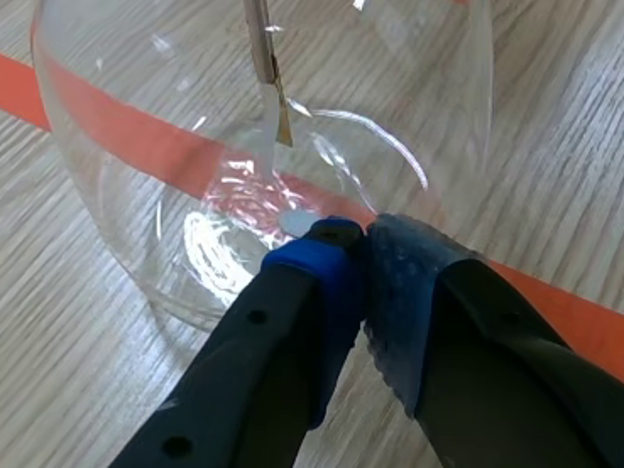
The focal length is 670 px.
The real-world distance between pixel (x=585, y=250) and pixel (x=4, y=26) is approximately 21.5 centimeters.
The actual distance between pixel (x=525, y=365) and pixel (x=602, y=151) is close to 12.4 centimeters.
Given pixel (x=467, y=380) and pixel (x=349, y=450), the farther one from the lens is pixel (x=349, y=450).
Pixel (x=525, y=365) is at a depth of 8.0 centimeters.
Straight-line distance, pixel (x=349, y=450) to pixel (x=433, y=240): 5.8 centimeters.
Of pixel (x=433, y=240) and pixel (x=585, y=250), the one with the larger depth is pixel (x=585, y=250).
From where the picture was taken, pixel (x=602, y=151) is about 18.4 centimeters away.
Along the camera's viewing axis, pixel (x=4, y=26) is 24.4 centimeters out.
